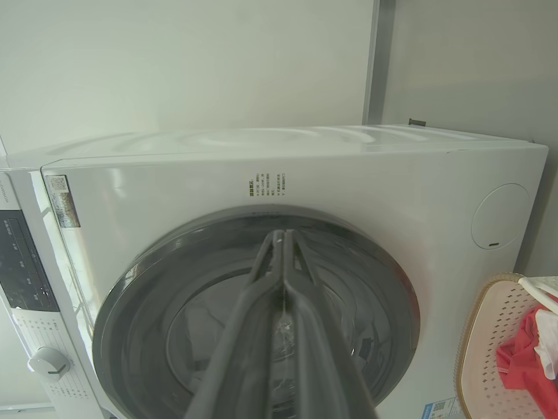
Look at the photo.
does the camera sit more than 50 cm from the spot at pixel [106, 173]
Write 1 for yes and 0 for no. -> 0
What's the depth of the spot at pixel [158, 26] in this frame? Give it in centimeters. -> The spot at pixel [158, 26] sits about 82.4 cm away.
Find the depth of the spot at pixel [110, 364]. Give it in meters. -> 0.418 m, roughly.
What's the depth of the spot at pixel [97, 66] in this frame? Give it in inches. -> The depth is 32.9 in.
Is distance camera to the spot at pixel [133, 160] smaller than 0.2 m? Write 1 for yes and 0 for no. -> 0
